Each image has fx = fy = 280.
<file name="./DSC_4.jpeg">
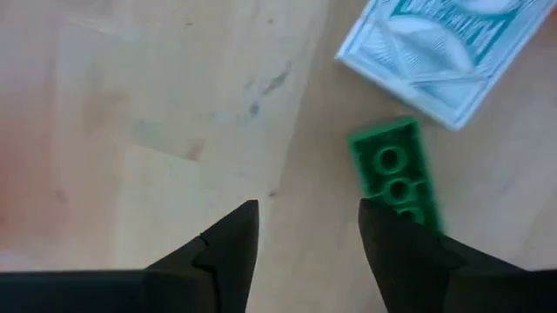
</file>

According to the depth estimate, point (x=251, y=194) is 167 mm from the camera.
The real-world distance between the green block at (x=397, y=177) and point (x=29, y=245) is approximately 244 mm.
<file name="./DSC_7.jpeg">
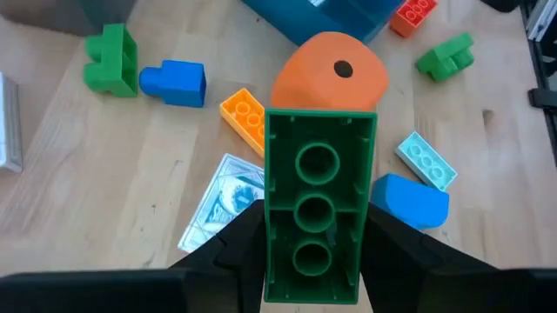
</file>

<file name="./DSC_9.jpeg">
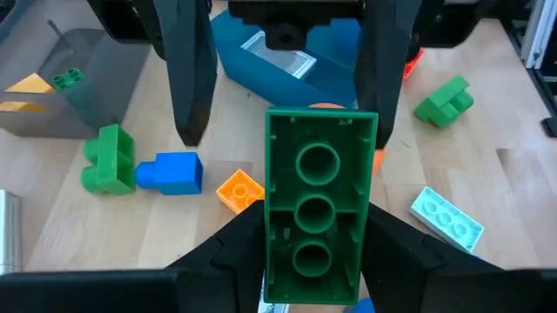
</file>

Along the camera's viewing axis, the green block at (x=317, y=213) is 95 mm out.
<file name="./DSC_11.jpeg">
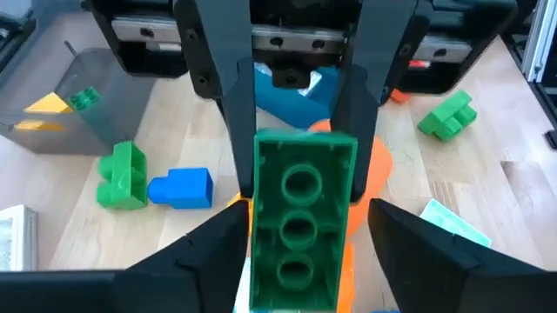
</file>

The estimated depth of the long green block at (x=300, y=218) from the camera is 99 mm.
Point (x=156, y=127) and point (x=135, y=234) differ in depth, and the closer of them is point (x=135, y=234).
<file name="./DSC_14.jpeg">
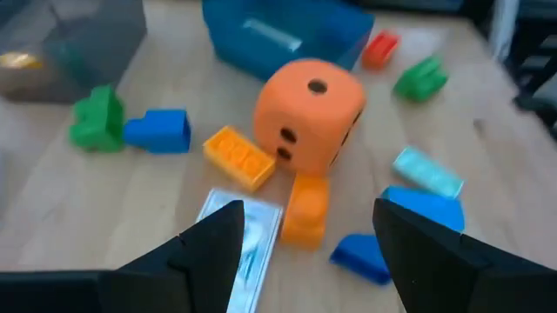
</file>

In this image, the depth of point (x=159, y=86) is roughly 342 mm.
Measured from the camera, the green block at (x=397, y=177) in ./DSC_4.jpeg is 133 mm away.
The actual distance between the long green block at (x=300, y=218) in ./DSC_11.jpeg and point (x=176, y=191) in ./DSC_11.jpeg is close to 197 mm.
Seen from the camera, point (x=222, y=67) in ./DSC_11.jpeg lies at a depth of 104 mm.
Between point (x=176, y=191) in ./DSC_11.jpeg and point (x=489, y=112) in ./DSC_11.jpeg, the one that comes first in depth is point (x=176, y=191) in ./DSC_11.jpeg.
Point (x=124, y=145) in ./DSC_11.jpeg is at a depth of 286 mm.
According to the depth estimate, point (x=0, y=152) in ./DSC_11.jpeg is 315 mm from the camera.
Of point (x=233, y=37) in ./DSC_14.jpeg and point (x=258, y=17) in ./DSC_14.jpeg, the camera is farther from point (x=258, y=17) in ./DSC_14.jpeg.
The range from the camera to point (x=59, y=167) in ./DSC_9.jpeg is 290 mm.
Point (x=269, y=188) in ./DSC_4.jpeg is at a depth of 165 mm.
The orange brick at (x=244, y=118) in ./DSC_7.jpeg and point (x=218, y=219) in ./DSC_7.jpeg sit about 99 mm from each other.
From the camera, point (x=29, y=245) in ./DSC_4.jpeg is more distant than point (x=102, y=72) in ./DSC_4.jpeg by 37 mm.
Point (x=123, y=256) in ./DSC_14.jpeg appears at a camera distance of 225 mm.
